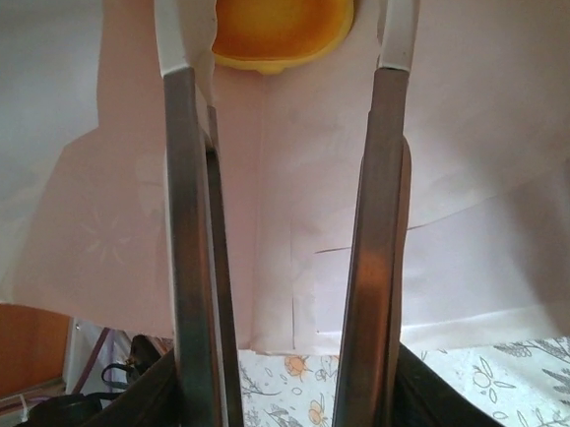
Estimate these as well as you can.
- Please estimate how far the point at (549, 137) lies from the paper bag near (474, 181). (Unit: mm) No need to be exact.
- 36 mm
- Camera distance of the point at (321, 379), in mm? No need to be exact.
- 265 mm
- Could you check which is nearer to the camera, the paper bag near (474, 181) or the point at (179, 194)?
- The point at (179, 194)
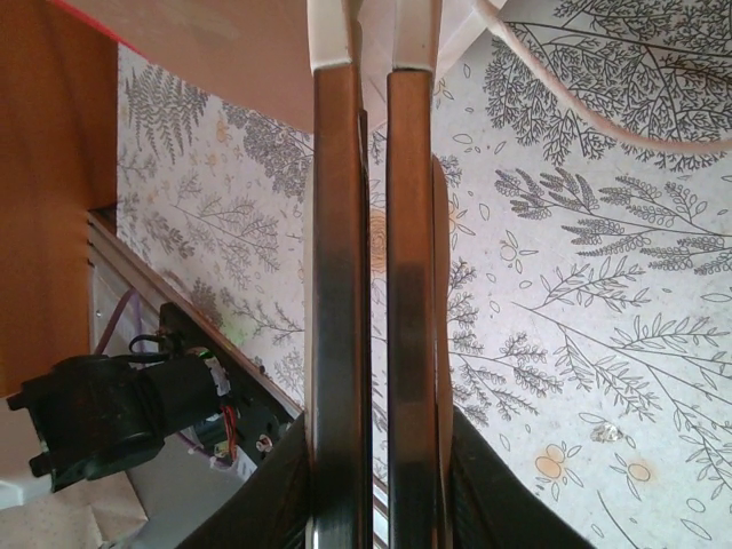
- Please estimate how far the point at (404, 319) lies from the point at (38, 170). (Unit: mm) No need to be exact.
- 601 mm
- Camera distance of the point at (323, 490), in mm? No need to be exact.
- 75 mm
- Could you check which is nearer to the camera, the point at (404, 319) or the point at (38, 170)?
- The point at (404, 319)
